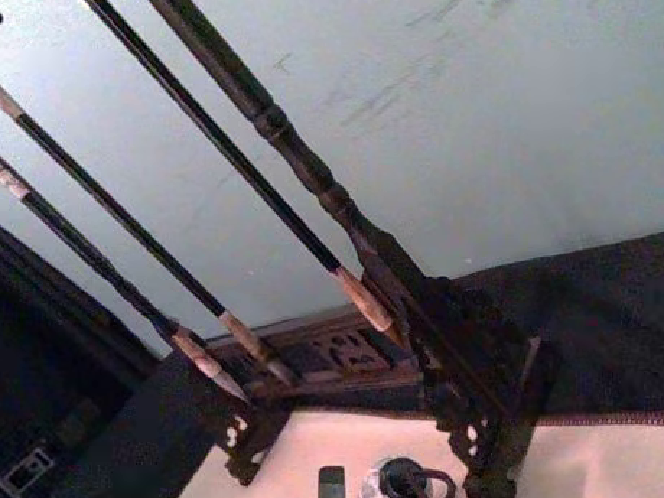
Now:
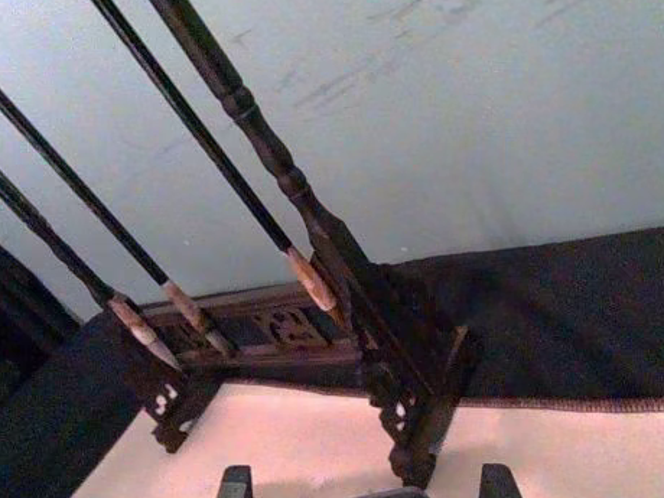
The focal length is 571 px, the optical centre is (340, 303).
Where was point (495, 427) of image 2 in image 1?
[580, 448]
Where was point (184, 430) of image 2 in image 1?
[256, 462]
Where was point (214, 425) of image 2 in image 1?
[285, 455]
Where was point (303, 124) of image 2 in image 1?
[352, 143]
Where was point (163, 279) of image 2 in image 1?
[220, 310]
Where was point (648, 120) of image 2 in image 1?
out of view
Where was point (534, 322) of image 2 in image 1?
[616, 328]
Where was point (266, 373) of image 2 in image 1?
[334, 399]
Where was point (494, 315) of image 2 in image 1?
[570, 323]
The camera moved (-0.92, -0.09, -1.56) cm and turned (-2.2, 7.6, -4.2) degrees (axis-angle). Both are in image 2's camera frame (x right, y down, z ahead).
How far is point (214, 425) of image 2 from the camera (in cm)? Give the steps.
In image 1: (285, 455)
Lens distortion: small
With the camera's turn undone = (285, 455) rotated by (2.2, -7.6, 4.2) degrees = (198, 428)
Parallax in x = 198 − 214 = -16 px
Pixels from centre = 198 − 340 = -142 px
Depth = (focal length × move right − pixels from centre × move ahead) / parallax = (571 × (-0.92) − (-142) × (-1.56)) / (-16) = (-525.32 − 221.52) / (-16) = -746.84 / (-16) = 46.7 cm
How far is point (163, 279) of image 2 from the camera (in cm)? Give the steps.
In image 1: (220, 310)
Lens distortion: small
With the camera's turn undone = (220, 310) rotated by (2.2, -7.6, 4.2) degrees = (139, 276)
Parallax in x = 139 − 163 = -24 px
Pixels from centre = 139 − 340 = -201 px
Depth = (focal length × move right − pixels from centre × move ahead) / parallax = (571 × (-0.92) − (-201) × (-1.56)) / (-24) = (-525.32 − 313.56) / (-24) = -838.88 / (-24) = 35.0 cm
